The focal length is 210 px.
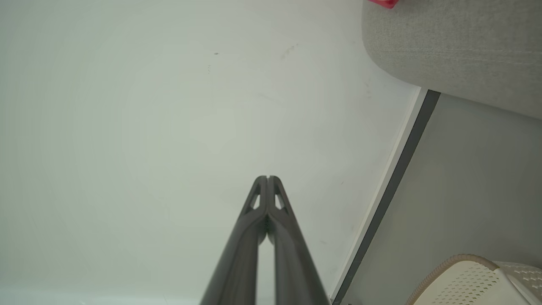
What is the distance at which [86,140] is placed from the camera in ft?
1.81

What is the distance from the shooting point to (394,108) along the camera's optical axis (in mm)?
562

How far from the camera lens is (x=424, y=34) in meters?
0.21

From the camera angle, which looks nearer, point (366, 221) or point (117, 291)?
point (366, 221)

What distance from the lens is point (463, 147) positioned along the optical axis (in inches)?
18.78

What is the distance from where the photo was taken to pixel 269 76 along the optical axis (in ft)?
1.66

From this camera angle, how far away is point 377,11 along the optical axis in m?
0.28

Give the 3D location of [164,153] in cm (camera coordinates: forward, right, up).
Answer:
(58.6, -30.2, 4.6)

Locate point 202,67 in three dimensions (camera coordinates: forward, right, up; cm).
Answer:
(48.7, -16.0, 24.4)

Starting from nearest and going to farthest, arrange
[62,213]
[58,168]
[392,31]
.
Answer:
[392,31]
[58,168]
[62,213]

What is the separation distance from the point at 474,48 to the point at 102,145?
759 mm

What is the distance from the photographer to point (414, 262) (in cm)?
59.8

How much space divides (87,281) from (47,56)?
0.89m

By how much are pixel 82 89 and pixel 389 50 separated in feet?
2.19

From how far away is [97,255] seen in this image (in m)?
0.77

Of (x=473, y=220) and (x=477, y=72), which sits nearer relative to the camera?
(x=477, y=72)

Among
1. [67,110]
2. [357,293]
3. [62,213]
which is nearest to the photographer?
[67,110]

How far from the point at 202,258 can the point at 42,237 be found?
58.1 centimetres

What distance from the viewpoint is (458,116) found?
491mm

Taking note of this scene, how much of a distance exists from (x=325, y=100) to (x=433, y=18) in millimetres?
355

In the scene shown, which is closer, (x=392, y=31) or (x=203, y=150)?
(x=392, y=31)

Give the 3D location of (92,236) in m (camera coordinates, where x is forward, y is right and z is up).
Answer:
(0.719, -0.642, -0.246)

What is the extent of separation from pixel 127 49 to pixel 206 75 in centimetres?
18.2
